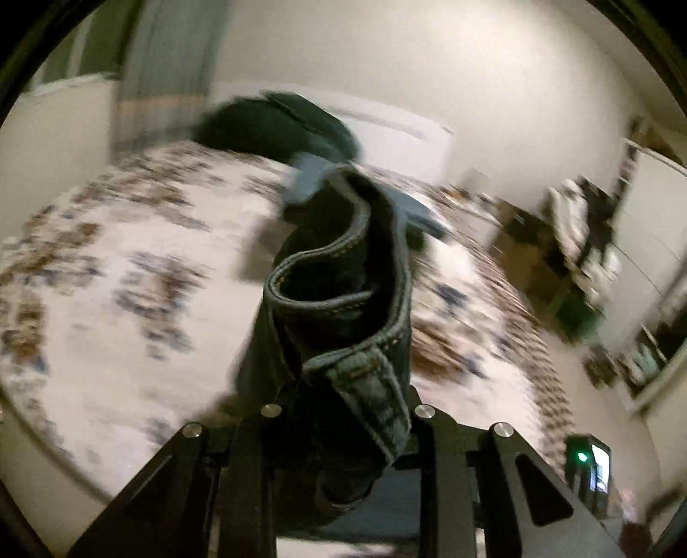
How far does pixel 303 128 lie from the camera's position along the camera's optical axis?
1226 millimetres

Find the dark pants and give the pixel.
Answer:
(344, 275)

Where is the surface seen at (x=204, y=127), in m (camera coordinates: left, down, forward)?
(0.841, -0.993, 1.201)

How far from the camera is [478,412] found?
40.9 cm

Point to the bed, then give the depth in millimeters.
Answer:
(129, 266), 437 millimeters

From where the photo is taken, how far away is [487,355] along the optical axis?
1.766 feet

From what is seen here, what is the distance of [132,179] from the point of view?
2.448 ft

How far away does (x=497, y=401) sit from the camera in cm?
44.2

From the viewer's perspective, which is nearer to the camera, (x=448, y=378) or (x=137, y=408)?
(x=137, y=408)

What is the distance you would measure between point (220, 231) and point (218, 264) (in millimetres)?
145

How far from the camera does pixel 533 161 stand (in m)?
1.599

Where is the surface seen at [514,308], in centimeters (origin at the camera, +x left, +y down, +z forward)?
(-56.4, 5.5, 74.8)

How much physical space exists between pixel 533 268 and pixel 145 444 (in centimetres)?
235.0

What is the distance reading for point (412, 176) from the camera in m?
1.775

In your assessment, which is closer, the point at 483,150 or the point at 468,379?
the point at 468,379

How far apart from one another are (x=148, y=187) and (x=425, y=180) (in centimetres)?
175.5

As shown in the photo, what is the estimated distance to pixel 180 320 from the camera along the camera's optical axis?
1.295ft

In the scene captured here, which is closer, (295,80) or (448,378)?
(448,378)

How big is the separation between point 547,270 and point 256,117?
2.331 m
